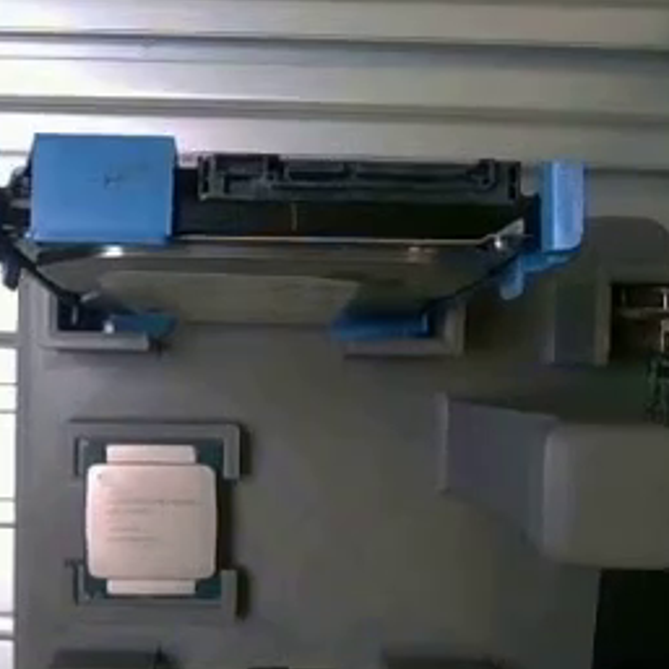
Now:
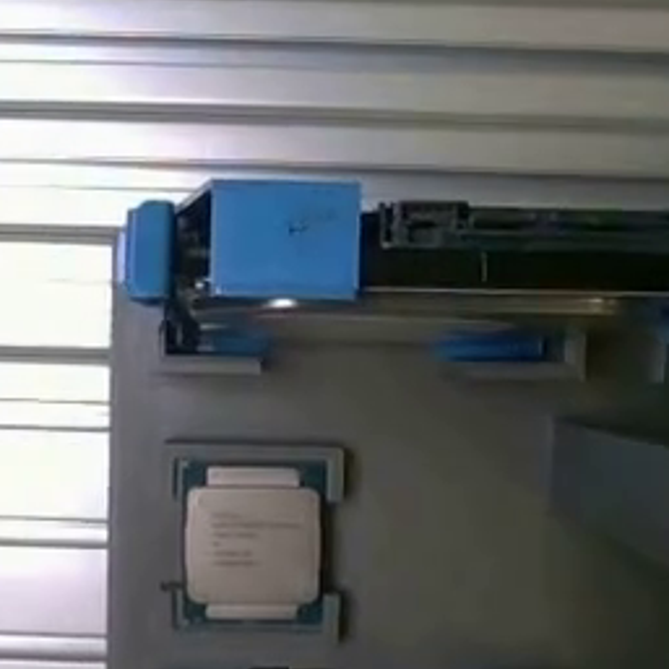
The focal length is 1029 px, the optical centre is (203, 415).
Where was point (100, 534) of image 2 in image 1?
[7, 513]
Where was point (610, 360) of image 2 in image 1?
[490, 336]
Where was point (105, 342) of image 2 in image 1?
[12, 326]
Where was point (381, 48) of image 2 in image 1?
[279, 42]
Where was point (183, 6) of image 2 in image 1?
[88, 3]
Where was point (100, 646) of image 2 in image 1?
[6, 624]
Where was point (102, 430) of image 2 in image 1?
[10, 412]
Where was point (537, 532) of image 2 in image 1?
[433, 510]
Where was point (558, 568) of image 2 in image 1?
[454, 546]
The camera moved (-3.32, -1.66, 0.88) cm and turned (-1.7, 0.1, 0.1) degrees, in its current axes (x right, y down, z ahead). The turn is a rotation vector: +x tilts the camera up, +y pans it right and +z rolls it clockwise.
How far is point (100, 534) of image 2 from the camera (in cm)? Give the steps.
In image 1: (7, 513)
Lens distortion: small
Without the rotation = (7, 513) rotated by (1.7, -0.1, -0.1) degrees = (6, 483)
Parallax in x = 6 - 100 = -94 px
Pixels from centre = 6 - 203 = -197 px
Depth = (focal length × move right - pixels from centre × move ahead) / parallax = (1029 × (-3.32) - (-197) × 0.88) / (-94) = (-3416.28 - (-173.36)) / (-94) = -3242.92 / (-94) = 34.5 cm
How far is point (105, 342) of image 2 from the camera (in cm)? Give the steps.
In image 1: (12, 326)
Lens distortion: small
Without the rotation = (12, 326) rotated by (1.7, -0.1, -0.1) degrees = (9, 295)
Parallax in x = 9 - 105 = -96 px
Pixels from centre = 9 - 203 = -194 px
Depth = (focal length × move right - pixels from centre × move ahead) / parallax = (1029 × (-3.32) - (-194) × 0.88) / (-96) = (-3416.28 - (-170.72)) / (-96) = -3245.56 / (-96) = 33.8 cm
